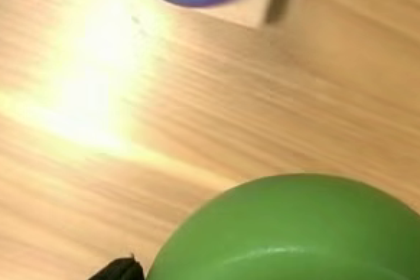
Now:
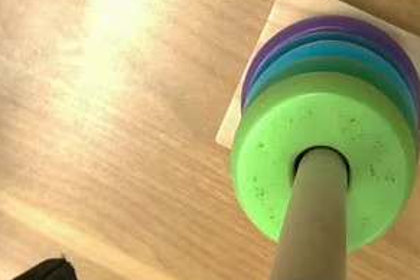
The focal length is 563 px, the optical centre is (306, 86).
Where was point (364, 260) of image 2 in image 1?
[268, 87]
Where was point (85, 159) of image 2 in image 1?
[9, 28]
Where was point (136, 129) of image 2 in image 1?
out of view
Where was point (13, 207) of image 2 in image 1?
out of view
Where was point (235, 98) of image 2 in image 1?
out of view
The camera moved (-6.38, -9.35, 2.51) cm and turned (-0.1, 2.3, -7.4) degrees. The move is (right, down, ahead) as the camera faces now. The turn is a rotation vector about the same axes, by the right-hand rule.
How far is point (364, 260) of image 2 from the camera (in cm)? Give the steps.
Match in image 1: (268, 87)
Lens distortion: small
With the camera's turn undone = (268, 87) rotated by (0.1, -2.3, 7.4) degrees = (246, 80)
Disparity in y = 80 - 260 = -180 px
Pixels from centre = 80 - 86 = -6 px
Depth = (focal length * move down - pixels from centre * move ahead) / disparity = (563 * (-9.35) - (-6) * 2.51) / (-180) = (-5264.05 - (-15.06)) / (-180) = -5248.99 / (-180) = 29.2 cm
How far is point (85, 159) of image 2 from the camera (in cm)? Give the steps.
Match in image 1: (9, 28)
Lens distortion: small
With the camera's turn undone = (9, 28) rotated by (0.1, -2.3, 7.4) degrees = (-10, -14)
Disparity in y = -14 - 159 = -173 px
Pixels from centre = -14 - 86 = -100 px
Depth = (focal length * move down - pixels from centre * move ahead) / disparity = (563 * (-9.35) - (-100) * 2.51) / (-173) = (-5264.05 - (-251)) / (-173) = -5013.05 / (-173) = 29.0 cm
